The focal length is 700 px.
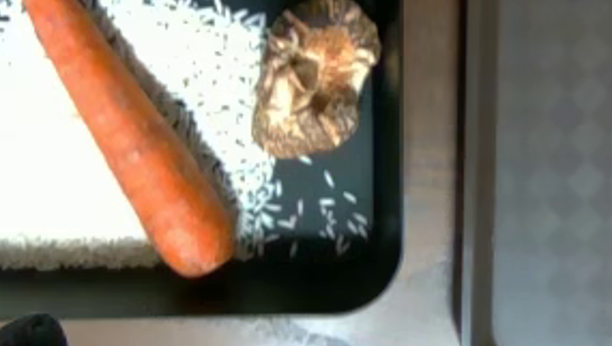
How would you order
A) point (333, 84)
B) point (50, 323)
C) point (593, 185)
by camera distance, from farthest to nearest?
point (593, 185) → point (333, 84) → point (50, 323)

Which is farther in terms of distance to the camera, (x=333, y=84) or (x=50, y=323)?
(x=333, y=84)

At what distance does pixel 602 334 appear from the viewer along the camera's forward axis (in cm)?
28.6

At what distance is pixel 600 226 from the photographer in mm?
279

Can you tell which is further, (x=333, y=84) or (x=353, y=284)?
(x=353, y=284)

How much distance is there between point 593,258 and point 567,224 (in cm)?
1.8

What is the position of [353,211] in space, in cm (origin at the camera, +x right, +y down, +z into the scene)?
(2.0, 1.5, 28.8)

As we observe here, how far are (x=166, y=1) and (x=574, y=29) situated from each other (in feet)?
0.54

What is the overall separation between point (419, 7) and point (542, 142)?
0.07 meters

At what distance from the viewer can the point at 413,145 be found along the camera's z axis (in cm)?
28.2

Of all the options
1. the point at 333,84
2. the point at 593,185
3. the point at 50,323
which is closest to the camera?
the point at 50,323

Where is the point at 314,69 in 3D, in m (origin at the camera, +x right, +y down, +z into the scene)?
(0.004, -0.038, 0.256)

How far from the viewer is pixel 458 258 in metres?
0.29

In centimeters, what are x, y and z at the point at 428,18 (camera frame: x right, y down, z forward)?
(4.9, -6.2, 27.3)

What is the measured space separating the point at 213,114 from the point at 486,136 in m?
0.11

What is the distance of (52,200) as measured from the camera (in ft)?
0.97

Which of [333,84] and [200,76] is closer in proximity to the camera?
[333,84]

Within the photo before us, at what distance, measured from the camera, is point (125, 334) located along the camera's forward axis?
306 mm

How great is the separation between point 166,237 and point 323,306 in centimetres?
6.2

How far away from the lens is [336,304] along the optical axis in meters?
0.27

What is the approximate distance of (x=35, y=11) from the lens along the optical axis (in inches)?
10.50

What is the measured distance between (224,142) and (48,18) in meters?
0.08

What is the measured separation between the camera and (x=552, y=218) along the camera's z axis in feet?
0.92
